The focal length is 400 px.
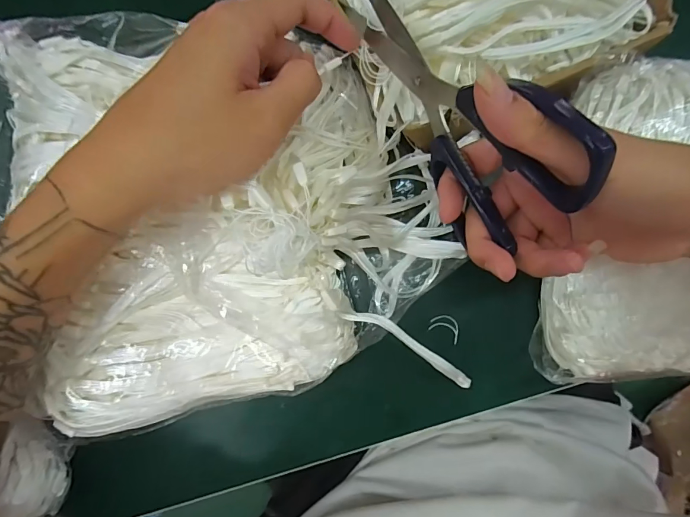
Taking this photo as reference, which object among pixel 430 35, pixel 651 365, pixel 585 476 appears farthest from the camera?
pixel 585 476

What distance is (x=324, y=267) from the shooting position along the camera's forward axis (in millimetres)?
255

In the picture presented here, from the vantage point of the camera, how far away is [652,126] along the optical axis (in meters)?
0.225

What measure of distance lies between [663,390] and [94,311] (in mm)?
1156

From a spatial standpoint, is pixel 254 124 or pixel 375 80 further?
pixel 375 80

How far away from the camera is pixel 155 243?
0.242 m

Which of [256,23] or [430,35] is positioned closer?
[256,23]

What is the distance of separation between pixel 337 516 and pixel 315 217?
22.8cm

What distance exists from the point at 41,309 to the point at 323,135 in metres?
0.166

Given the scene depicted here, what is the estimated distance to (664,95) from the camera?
0.224 meters

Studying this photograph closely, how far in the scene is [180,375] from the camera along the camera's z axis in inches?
8.87

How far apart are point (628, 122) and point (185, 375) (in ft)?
0.967

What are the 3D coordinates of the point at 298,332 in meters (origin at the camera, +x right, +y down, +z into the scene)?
(-0.026, 0.043, 0.233)

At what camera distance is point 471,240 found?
8.63 inches

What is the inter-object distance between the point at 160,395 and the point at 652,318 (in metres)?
0.305

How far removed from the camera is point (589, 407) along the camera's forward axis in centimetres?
38.5

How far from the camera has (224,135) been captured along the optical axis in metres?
0.185

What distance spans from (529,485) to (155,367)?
0.305m

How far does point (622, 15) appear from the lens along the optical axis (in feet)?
0.743

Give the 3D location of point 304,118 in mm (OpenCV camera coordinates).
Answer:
(-24, -83, 240)

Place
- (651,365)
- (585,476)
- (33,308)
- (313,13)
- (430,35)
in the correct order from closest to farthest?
(33,308), (313,13), (430,35), (651,365), (585,476)

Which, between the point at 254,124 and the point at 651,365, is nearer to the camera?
the point at 254,124

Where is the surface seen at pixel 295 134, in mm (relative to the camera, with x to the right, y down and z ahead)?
(-29, -73, 238)
